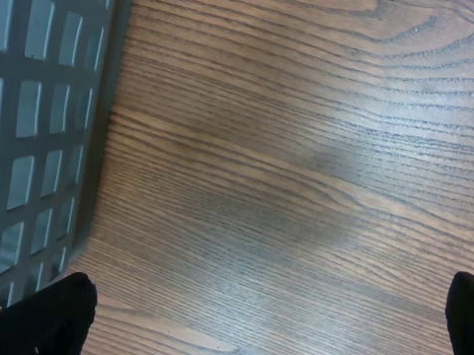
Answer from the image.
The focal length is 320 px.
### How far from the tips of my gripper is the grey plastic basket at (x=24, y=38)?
roughly 140 mm

